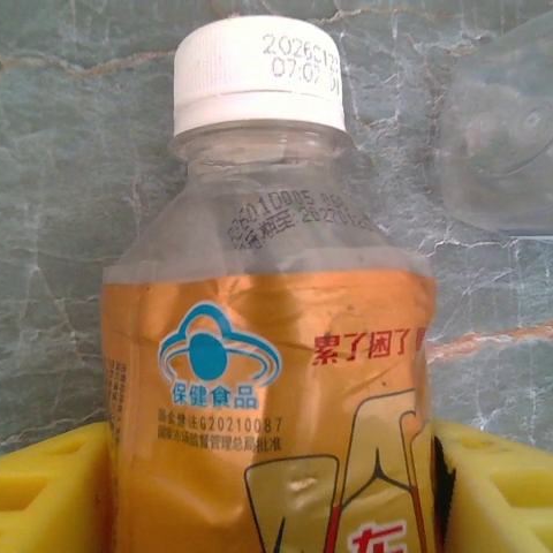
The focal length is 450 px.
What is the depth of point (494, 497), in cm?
6.2
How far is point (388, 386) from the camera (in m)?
0.07
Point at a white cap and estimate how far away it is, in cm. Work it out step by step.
Position in the image: (257, 72)
Opposite edges: (173, 77), (340, 72)
Span in pixels = √((340 - 173)² + (77 - 72)²) = 167 px
Physical span ≈ 3.2 cm
Distance = focal length × physical span / span in pixels = 450 × 3.2 / 167 = 8.6 cm
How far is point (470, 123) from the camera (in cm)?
12.5
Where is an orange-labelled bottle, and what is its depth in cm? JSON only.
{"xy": [267, 381], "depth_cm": 6.3}
